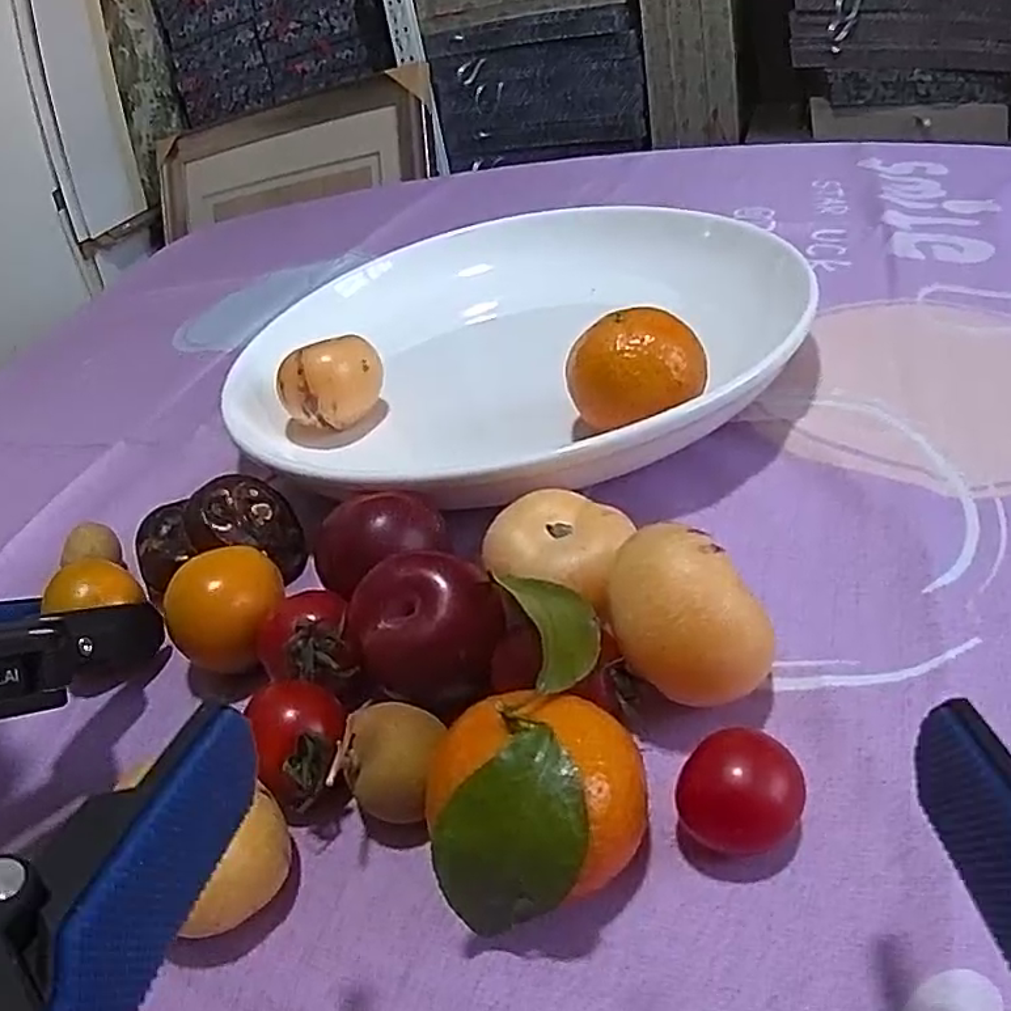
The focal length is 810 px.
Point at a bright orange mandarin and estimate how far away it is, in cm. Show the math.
Pixel: (635, 364)
Endpoints: (568, 390), (696, 337)
Size in the image = √((696 - 568)² + (390 - 337)²) = 139 px
Physical size ≈ 4.7 cm
Depth = focal length · physical size / size in the image = 810 · 4.7 / 139 = 27.4 cm
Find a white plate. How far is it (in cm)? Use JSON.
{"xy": [476, 317], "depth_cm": 40.7}
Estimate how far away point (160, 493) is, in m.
0.326
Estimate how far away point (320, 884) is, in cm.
16.7
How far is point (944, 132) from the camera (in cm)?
116.2
